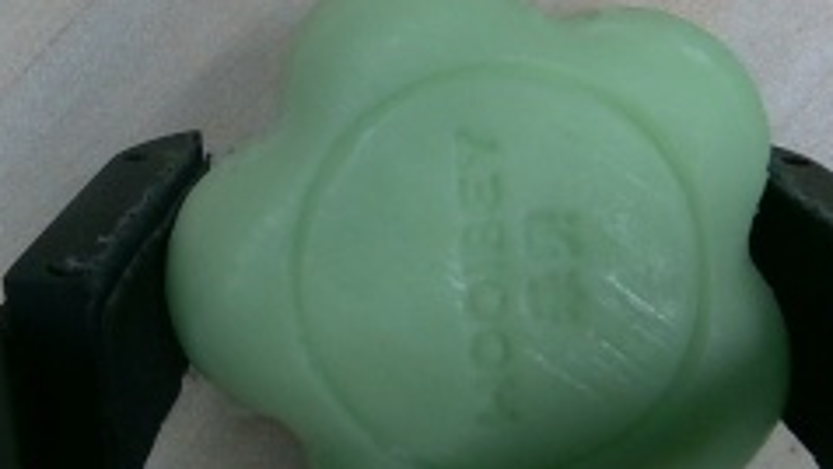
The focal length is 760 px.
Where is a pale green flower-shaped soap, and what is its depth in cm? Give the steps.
Position in the image: (467, 292)
Edge pixels: (173, 259), (747, 259)
Size in pixels = 747 − 173 = 574 px
Actual size ≈ 5.5 cm
Distance = focal length × actual size ÷ size in pixels = 760 × 5.5 ÷ 574 = 7.3 cm
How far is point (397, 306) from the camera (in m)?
0.068
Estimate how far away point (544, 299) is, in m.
0.067
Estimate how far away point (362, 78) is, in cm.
6.9
